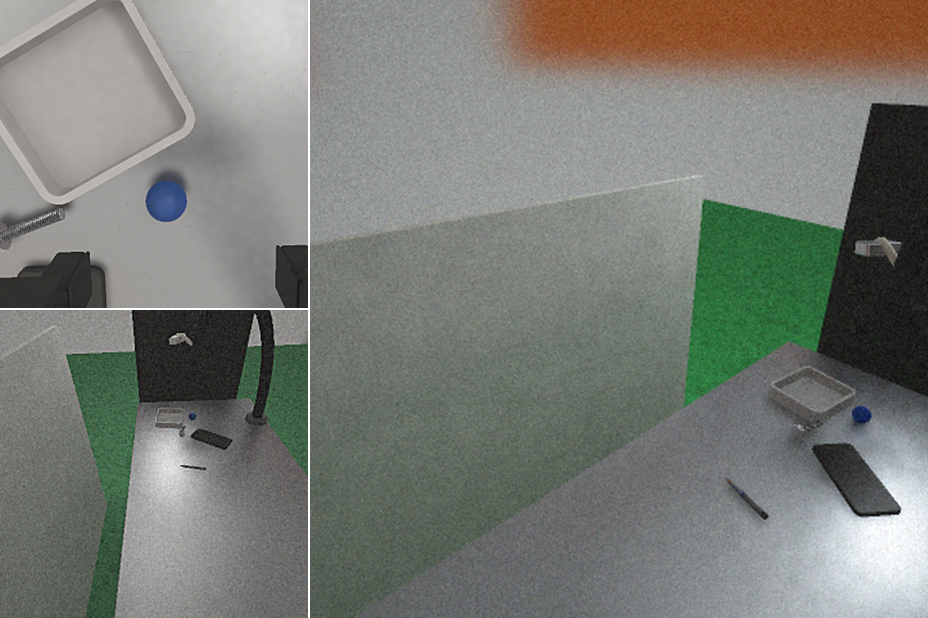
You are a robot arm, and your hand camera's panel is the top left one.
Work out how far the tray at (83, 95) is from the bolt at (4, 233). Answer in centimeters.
about 12.7 centimeters
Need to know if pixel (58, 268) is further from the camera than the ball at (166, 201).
no
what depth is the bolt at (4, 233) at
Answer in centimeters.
about 31.1 centimeters
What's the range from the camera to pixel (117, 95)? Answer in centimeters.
about 29.4 centimeters
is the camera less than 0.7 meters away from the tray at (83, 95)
yes
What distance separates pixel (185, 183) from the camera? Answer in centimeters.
about 30.7 centimeters
